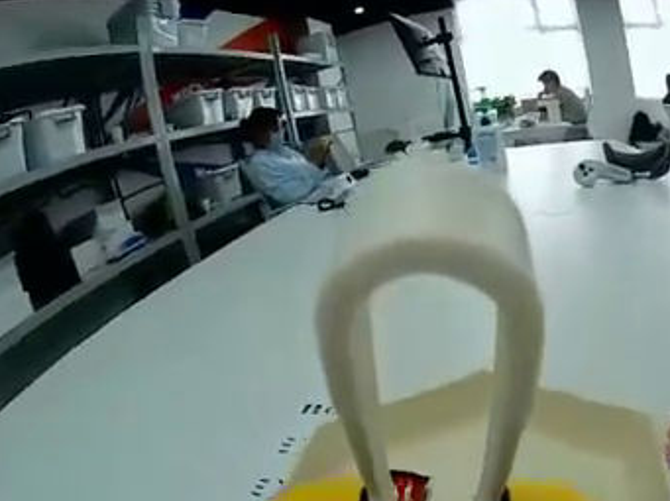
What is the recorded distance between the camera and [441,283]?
1.564ft

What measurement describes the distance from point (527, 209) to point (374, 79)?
193.11 inches

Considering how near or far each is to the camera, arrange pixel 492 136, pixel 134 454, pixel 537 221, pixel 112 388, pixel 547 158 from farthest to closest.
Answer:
1. pixel 547 158
2. pixel 492 136
3. pixel 537 221
4. pixel 112 388
5. pixel 134 454

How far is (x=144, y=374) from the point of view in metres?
0.463

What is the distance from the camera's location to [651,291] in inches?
12.43

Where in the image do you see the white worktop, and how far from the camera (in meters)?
[146, 435], 0.336 meters

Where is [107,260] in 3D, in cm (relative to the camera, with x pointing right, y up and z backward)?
(-123.7, -1.7, -198.9)

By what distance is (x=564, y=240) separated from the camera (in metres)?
0.501

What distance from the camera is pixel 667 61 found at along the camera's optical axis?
3.805 meters

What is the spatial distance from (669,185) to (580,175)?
0.648 feet

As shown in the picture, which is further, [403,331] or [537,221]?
[537,221]

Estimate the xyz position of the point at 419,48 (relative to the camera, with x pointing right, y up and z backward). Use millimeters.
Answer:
(363, 1006, -1847)

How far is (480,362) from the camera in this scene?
1.002 ft

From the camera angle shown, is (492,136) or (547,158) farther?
(547,158)

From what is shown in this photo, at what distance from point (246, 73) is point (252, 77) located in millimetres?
174

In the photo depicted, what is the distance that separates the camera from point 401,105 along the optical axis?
500.9cm

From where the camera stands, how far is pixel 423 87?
15.913 ft

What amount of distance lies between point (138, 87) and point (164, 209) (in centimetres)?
85.0
